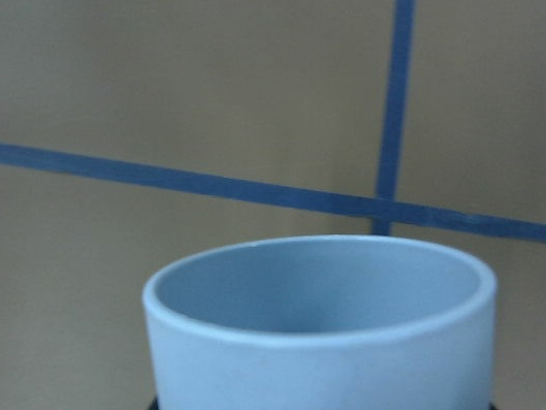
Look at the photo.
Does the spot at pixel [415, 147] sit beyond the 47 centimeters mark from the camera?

no

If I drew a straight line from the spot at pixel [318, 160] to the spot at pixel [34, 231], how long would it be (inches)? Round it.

approximately 5 inches

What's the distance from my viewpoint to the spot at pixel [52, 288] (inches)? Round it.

approximately 9 inches

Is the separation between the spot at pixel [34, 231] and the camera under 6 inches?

no

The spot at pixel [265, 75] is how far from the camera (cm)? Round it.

approximately 23 centimeters

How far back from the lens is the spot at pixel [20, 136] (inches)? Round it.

approximately 9 inches

